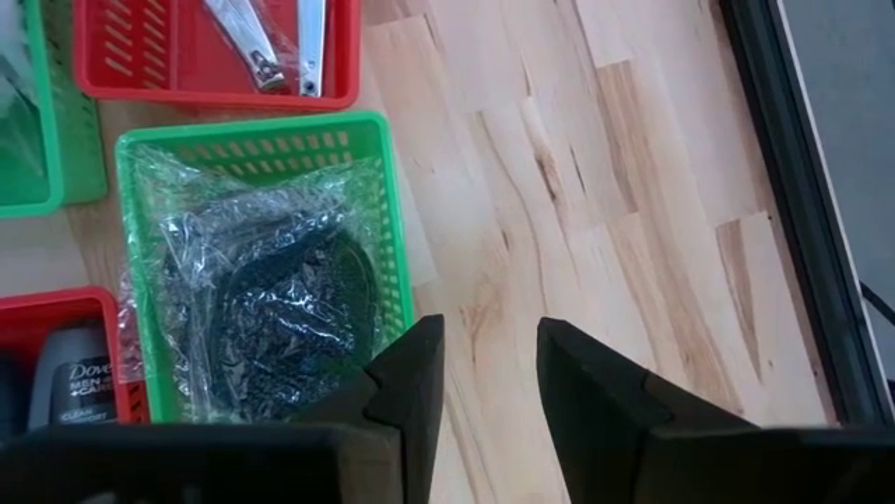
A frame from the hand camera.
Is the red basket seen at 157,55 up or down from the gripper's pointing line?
up

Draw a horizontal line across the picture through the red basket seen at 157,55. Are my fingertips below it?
yes

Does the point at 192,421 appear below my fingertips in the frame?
yes

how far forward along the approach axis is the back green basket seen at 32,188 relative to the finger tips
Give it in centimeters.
12.9 cm

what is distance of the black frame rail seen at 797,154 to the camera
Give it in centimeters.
28.2 cm

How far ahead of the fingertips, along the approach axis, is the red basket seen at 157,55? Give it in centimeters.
15.3 cm

